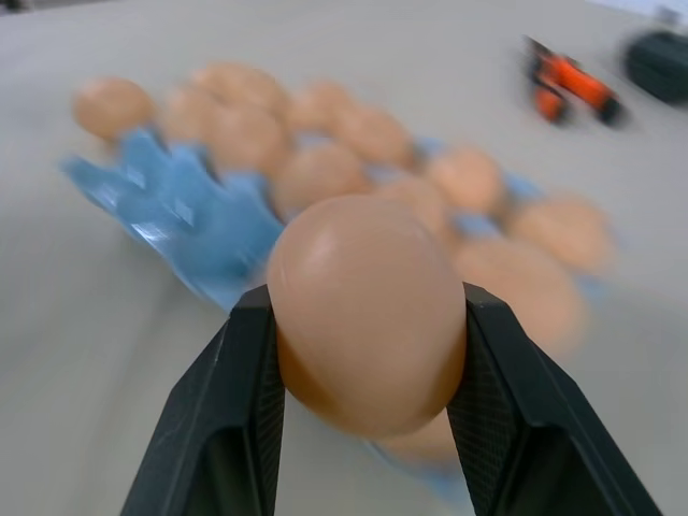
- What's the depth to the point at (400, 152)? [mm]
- About 221 millimeters.
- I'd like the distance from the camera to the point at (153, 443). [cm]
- It's roughly 5.8 centimeters from the lens.
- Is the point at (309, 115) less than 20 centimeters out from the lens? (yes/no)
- no
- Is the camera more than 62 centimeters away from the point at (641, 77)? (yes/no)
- no
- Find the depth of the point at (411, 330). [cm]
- About 7.0 centimeters.
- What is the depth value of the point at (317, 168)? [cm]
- Its depth is about 19.3 centimeters.
